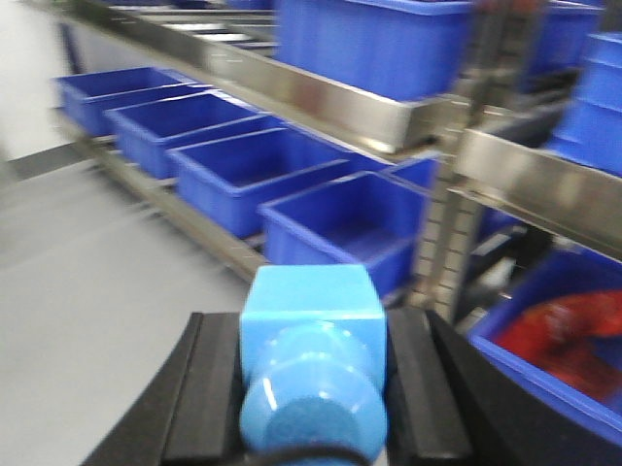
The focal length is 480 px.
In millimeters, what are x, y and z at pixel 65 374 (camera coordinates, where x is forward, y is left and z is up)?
(1447, 719, -466)

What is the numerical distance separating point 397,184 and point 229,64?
63.5 cm

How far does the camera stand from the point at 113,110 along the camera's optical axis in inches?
79.71

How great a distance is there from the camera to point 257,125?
1.710 metres

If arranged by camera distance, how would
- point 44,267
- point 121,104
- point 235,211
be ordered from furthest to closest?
point 121,104 > point 44,267 > point 235,211

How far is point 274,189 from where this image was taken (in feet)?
4.461

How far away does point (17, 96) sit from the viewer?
230.9 cm

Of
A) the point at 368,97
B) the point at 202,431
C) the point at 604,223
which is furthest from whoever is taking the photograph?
the point at 368,97

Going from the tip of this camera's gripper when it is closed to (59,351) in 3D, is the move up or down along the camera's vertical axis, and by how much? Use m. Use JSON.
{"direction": "down", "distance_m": 0.389}

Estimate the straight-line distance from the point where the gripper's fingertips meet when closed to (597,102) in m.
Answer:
0.648

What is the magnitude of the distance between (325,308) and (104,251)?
199.3cm

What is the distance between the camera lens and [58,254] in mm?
1929

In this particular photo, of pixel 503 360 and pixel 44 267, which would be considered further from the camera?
pixel 44 267

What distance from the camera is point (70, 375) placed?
143.1cm

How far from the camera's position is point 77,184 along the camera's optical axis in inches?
94.70

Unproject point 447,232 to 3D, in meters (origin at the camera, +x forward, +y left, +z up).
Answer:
(0.896, -0.259, -0.027)

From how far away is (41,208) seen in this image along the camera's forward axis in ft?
7.279

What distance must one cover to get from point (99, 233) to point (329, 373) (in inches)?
84.15

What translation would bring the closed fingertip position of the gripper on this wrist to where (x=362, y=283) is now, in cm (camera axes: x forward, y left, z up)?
(0.6, -1.4, 1.3)

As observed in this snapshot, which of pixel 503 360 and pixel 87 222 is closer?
pixel 503 360

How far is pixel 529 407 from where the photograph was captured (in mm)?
84

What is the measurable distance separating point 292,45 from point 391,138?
28.9 centimetres

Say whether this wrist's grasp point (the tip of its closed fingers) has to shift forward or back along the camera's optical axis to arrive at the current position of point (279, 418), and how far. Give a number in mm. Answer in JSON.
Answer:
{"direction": "back", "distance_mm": 30}

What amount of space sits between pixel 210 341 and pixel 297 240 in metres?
1.072

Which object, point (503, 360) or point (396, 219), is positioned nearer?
point (503, 360)

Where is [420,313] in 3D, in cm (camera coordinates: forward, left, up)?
(11.6, -2.7, -2.3)

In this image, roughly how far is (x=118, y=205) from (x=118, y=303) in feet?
2.274
